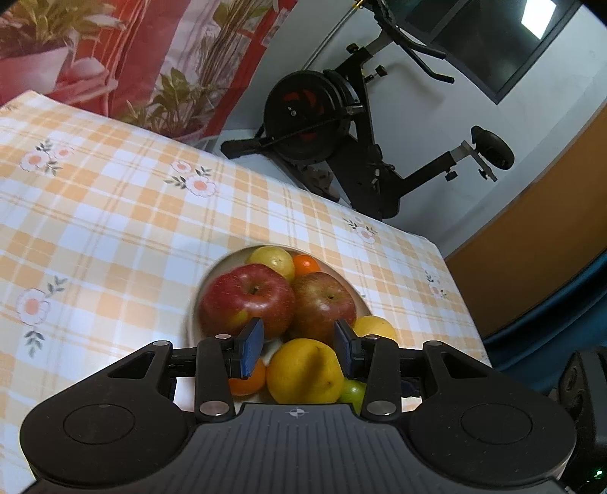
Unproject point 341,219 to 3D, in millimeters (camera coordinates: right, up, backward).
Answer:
(71, 59, -447)

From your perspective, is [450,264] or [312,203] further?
[450,264]

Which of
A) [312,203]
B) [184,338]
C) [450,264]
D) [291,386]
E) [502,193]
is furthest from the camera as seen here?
[502,193]

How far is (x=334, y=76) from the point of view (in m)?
1.065

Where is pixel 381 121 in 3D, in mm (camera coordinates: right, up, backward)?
(433, 694, -1296)

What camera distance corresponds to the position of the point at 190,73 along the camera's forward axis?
0.586 metres

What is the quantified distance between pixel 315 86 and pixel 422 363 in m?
1.315

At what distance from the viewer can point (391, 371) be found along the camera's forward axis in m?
0.077

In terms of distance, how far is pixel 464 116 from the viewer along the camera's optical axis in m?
1.051

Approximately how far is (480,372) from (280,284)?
0.156 meters

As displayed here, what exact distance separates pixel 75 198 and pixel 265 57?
1318 millimetres

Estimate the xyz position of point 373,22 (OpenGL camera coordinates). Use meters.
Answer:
(0.409, 1.257, -1.094)

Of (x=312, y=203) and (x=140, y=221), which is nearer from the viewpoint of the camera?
(x=140, y=221)

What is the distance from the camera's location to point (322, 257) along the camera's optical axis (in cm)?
35.9

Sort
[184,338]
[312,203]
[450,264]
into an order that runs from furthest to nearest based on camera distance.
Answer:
[450,264] → [312,203] → [184,338]

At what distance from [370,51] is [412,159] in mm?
571

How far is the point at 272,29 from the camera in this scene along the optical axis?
66.1cm

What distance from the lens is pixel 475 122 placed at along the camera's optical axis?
1032mm

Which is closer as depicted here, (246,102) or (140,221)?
(140,221)

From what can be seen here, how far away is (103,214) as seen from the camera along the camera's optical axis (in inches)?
8.79

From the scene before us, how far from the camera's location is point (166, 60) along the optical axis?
49.0 centimetres

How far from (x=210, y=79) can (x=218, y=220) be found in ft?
2.018

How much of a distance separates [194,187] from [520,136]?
4.563 feet
